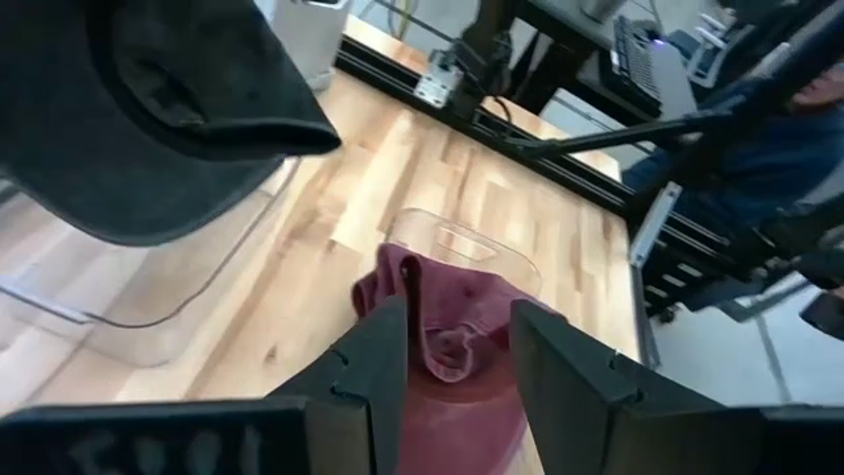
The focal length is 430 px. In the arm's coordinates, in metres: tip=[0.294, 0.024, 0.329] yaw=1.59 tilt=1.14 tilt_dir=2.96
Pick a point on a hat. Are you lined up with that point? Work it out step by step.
Hat: pixel (160, 107)
Going straight down, the gripper lands: below the picture
Offset right in the picture ≈ -0.153 m
Offset up in the picture ≈ 0.199 m
Picture right, in the arm's axes = (cos(yaw), sin(yaw)) = (cos(1.59), sin(1.59)) = (-0.019, 1.000)
Picture up, in the arm's axes = (-sin(yaw), cos(yaw)) = (-1.000, -0.019)
Move = offset right × picture right + offset up × picture up = -0.153 × (-0.019, 1.000) + 0.199 × (-1.000, -0.019) = (-0.196, -0.157) m
Goal = tip + move = (0.294, 0.024) + (-0.196, -0.157) = (0.098, -0.133) m
Length of the move = √((-0.196)² + (-0.157)²) = 0.251 m
Lined up (within 0.02 m)? 0.251 ≥ 0.02, so no
